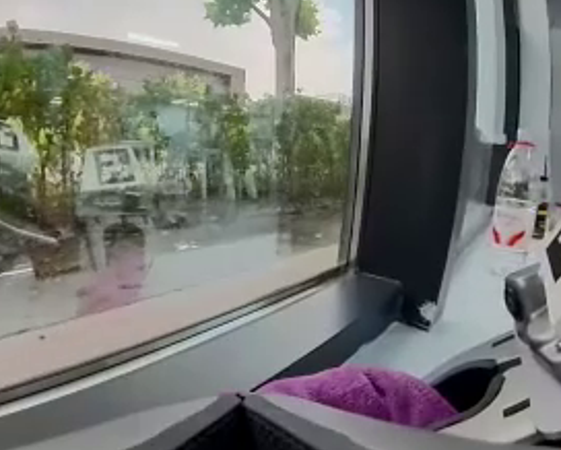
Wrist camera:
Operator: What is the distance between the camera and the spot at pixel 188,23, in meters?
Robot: 0.214 meters
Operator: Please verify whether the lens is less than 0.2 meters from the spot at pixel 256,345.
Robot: No
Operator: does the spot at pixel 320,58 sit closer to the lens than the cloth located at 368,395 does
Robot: No
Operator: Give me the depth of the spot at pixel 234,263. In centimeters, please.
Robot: 28.4 centimeters
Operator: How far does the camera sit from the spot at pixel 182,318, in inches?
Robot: 9.5 inches
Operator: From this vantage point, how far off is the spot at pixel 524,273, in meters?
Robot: 0.125 meters
